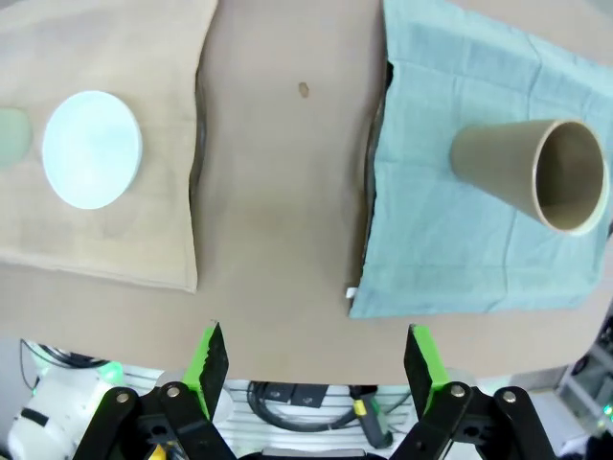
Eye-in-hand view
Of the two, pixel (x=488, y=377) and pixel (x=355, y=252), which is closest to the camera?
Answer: Pixel (x=355, y=252)
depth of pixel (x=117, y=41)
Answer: 28.9 cm
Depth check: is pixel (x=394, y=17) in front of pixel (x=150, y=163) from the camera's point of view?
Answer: Yes
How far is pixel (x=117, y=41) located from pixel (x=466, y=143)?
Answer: 37.7 cm
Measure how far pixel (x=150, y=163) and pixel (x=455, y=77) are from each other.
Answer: 33.4 cm
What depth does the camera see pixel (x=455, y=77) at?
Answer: 32.0 cm
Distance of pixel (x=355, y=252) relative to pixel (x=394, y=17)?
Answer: 25.4 cm
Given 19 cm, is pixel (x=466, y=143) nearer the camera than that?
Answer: No
